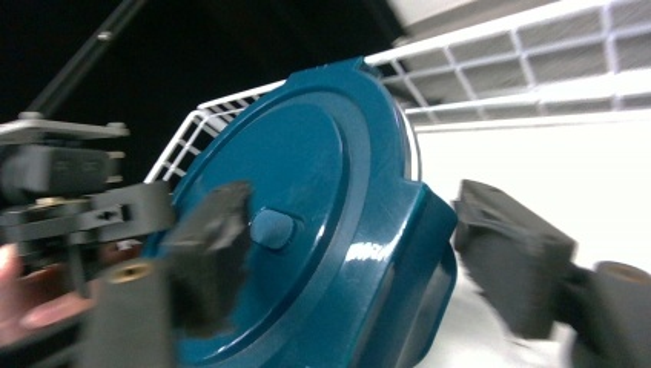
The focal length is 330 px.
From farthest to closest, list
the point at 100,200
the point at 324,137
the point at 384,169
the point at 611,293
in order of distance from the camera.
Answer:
the point at 100,200
the point at 324,137
the point at 384,169
the point at 611,293

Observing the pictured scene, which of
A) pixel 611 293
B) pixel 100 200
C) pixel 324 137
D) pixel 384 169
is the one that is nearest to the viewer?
pixel 611 293

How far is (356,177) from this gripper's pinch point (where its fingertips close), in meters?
0.025

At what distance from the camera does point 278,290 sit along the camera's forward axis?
0.084 meters

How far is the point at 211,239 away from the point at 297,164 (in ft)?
0.169

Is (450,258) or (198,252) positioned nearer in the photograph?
(198,252)

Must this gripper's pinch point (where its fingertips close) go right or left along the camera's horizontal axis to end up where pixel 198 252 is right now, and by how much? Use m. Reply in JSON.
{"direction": "left", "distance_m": 0.034}

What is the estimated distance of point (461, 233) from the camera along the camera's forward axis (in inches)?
3.24

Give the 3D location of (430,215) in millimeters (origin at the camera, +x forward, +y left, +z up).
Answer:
(74, -23, -7)

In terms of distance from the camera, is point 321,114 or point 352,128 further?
point 321,114

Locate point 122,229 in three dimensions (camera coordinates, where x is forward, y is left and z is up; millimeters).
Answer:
(159, 97, -22)

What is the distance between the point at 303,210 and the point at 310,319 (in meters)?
0.030

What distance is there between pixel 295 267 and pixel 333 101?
0.071 meters

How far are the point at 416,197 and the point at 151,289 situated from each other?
5.5 centimetres

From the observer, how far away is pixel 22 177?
0.650 feet

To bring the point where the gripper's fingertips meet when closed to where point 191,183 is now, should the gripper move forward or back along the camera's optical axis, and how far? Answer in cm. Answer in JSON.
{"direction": "forward", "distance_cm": 8.7}

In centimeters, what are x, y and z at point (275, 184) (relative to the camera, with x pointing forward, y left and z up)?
(12.3, 1.8, 0.0)

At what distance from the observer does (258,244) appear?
99 mm

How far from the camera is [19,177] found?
198mm

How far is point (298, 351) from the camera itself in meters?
0.073

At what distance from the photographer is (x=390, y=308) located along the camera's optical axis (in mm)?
70

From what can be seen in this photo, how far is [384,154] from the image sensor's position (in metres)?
0.086

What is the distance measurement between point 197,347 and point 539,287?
3.48 inches

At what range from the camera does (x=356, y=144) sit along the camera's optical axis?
0.097m

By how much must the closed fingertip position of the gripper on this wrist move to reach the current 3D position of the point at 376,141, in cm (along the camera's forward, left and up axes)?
(-2.2, -0.5, 1.8)

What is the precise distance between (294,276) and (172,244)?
29mm
